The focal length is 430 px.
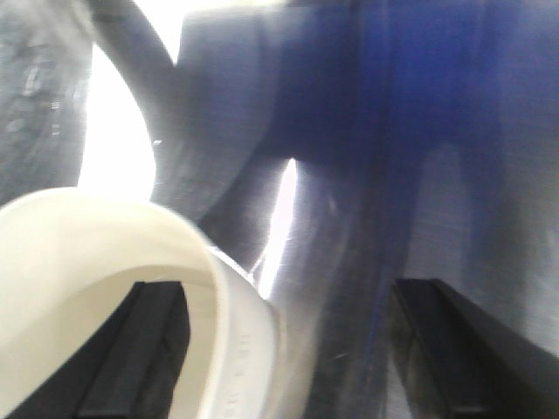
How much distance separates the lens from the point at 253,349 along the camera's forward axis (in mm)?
174

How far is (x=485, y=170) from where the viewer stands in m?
0.269

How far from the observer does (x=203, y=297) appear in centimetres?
26.0

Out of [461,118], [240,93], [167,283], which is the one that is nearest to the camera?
[167,283]

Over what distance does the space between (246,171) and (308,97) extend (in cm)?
7.1

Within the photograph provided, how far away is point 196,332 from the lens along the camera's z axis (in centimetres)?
23.7

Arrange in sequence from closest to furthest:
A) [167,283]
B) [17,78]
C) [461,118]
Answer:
1. [167,283]
2. [461,118]
3. [17,78]

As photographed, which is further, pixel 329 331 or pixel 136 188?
pixel 136 188

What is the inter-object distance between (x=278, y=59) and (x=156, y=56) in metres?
0.105

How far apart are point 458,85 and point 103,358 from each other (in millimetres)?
281

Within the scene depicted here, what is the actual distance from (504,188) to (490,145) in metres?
0.030

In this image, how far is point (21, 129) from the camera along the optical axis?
0.361 metres

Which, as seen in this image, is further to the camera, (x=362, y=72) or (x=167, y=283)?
(x=362, y=72)

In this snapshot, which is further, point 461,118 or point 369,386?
point 461,118

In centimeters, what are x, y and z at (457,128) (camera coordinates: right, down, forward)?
(11.5, -4.4, 28.3)

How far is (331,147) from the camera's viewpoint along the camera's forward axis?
0.297 metres

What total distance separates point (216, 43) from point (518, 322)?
11.26 inches

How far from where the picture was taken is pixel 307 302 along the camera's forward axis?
0.262 m

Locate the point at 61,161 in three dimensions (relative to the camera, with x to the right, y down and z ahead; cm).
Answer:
(-17.0, -2.7, 34.1)

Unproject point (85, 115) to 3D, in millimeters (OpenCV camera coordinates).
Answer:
(-157, -65, 353)

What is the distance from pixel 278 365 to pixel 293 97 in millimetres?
183

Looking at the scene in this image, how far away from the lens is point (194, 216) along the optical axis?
30.1 cm

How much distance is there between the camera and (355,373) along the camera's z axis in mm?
242
